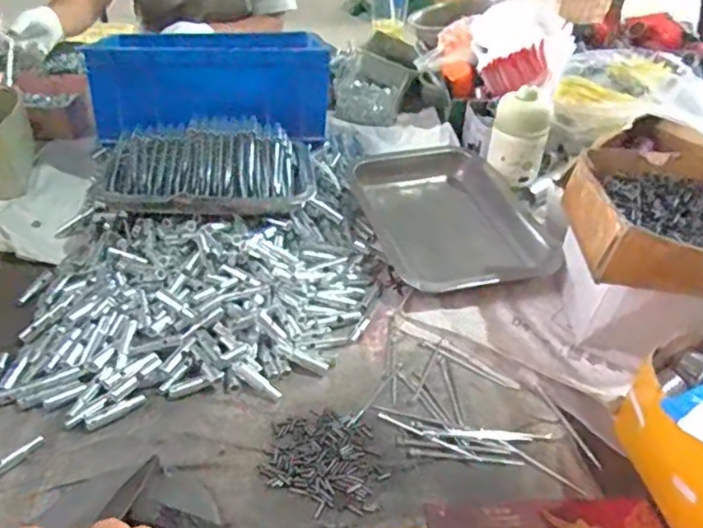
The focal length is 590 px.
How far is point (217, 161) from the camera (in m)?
0.69
